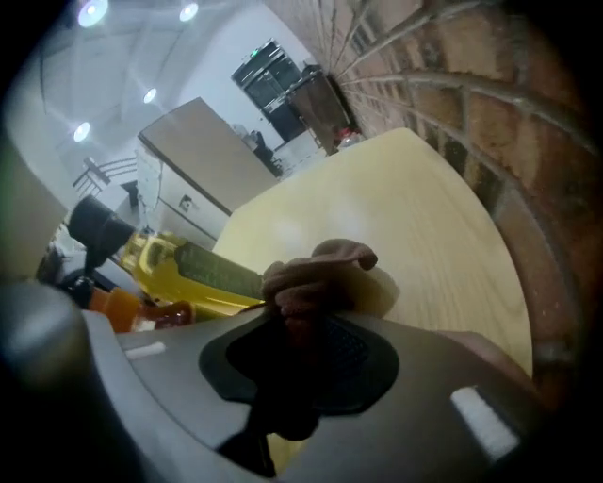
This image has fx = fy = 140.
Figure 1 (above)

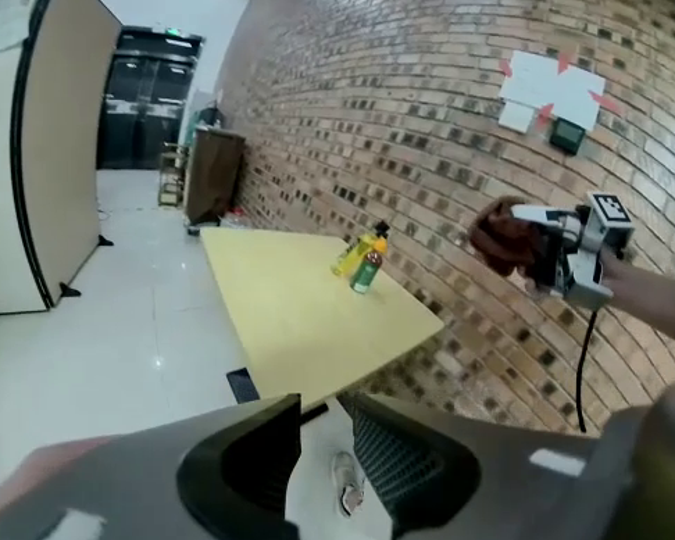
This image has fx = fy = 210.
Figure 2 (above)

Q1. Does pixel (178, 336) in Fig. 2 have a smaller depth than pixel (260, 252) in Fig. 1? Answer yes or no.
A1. no

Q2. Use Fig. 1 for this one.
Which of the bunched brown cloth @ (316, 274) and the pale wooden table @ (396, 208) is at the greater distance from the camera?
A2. the pale wooden table

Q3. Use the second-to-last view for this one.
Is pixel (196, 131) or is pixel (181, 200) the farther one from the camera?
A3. pixel (181, 200)

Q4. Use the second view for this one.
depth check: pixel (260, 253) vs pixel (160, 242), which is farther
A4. pixel (160, 242)

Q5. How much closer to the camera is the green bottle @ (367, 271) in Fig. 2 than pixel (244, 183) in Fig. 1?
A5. 1099mm

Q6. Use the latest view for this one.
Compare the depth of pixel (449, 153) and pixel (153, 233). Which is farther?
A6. pixel (153, 233)

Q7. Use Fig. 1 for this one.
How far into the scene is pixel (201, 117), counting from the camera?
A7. 1189mm

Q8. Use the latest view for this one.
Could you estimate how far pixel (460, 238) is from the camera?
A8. 619mm

